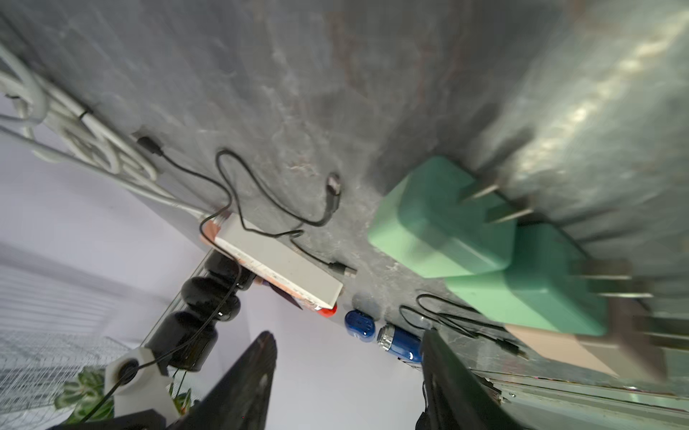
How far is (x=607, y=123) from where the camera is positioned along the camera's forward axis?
63 millimetres

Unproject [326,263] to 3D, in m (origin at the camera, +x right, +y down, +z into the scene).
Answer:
(-0.021, 0.053, 0.252)

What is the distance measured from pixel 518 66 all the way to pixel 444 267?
69mm

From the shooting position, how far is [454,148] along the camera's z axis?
89 mm

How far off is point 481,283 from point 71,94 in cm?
33.7

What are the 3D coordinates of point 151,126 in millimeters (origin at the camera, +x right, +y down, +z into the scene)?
(-153, -60, 189)

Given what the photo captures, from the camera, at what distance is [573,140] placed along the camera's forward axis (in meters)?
0.070

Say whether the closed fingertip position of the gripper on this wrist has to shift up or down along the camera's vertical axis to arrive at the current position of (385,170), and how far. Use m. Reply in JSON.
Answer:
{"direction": "up", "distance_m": 0.067}

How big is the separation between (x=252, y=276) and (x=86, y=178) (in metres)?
0.347

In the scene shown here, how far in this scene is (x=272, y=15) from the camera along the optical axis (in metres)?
0.079

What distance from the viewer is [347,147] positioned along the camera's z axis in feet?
0.367

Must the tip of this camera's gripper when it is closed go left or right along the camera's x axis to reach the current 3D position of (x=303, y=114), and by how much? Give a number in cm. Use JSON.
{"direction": "left", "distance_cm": 2.0}

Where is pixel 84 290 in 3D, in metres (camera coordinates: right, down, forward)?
(-0.570, 0.165, 0.523)

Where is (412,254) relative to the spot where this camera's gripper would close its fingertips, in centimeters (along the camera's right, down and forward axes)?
(2.8, -3.3, 0.9)

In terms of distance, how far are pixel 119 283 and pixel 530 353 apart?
818mm

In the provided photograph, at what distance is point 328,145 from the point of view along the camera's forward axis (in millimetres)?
117

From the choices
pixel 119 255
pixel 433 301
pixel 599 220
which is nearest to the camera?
pixel 599 220

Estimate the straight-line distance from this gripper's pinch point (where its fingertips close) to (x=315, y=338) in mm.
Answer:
774

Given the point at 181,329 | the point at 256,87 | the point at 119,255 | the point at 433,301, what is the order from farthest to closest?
1. the point at 119,255
2. the point at 181,329
3. the point at 433,301
4. the point at 256,87

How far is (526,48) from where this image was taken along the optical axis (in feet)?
0.193

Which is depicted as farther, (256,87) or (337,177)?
(337,177)

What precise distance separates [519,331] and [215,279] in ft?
1.423

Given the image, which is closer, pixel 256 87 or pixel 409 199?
pixel 409 199

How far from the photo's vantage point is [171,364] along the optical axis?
1.170ft

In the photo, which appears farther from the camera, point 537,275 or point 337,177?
point 337,177

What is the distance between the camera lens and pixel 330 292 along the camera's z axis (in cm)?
29.9

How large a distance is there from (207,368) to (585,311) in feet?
3.032
